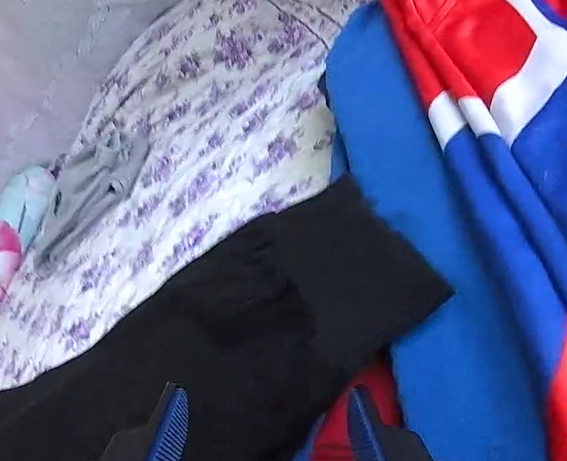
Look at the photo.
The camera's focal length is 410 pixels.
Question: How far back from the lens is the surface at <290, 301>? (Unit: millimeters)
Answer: ~182 mm

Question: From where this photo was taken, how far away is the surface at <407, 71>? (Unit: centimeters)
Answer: ~22.0 cm

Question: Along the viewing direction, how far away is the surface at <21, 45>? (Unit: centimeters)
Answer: ~77.3 cm

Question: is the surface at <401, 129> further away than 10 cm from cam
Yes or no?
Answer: Yes

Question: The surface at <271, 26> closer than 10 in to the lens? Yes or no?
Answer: No

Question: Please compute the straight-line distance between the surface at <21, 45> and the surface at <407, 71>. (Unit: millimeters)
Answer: ~954 mm

